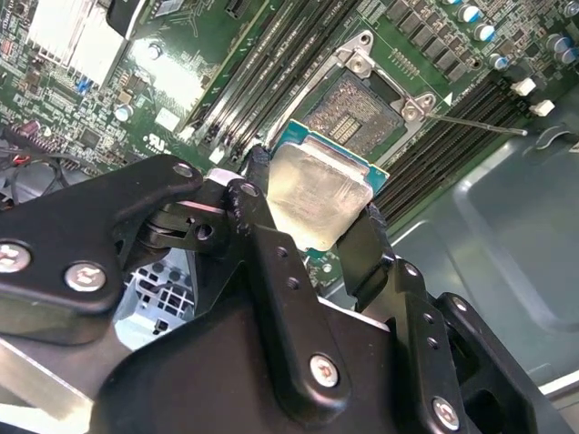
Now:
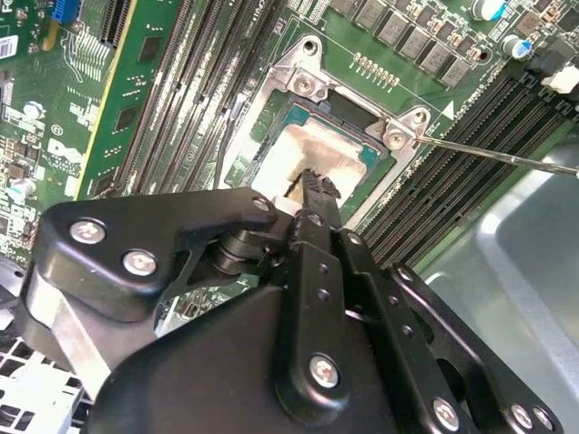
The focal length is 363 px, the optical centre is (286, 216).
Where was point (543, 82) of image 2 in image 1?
[511, 86]
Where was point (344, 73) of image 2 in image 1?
[384, 61]
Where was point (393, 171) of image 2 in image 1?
[403, 138]
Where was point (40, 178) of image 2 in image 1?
[139, 106]
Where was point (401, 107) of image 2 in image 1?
[417, 91]
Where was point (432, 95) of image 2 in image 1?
[439, 86]
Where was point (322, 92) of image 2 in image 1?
[367, 72]
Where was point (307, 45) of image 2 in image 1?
[363, 38]
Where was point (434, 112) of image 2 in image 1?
[438, 98]
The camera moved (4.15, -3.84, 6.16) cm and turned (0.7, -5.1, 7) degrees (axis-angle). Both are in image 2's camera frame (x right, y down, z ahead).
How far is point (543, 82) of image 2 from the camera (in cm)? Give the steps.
Match in image 1: (511, 86)
Lens distortion: small
With the camera's turn undone = (511, 86) rotated by (-0.7, 5.1, -7) degrees = (538, 53)
Disparity in y = 53 - 82 = -29 px
Pixels from centre = 53 - 216 = -163 px
Depth = (focal length * move down - pixels from centre * move ahead) / disparity = (363 * (-3.84) - (-163) * 6.16) / (-29) = (-1393.92 - (-1004.08)) / (-29) = -389.84 / (-29) = 13.4 cm
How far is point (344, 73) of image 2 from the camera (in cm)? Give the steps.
Match in image 1: (384, 61)
Lens distortion: small
With the camera's turn undone = (384, 61) rotated by (-0.7, 5.1, -7) degrees = (399, 49)
Disparity in x = 399 - 344 = 55 px
Pixels from centre = 399 - 286 = 113 px
Depth = (focal length * move right - pixels from centre * move ahead) / disparity = (363 * 4.15 - 113 * 6.16) / 55 = (1506.45 - 696.08) / 55 = 810.37 / 55 = 14.7 cm
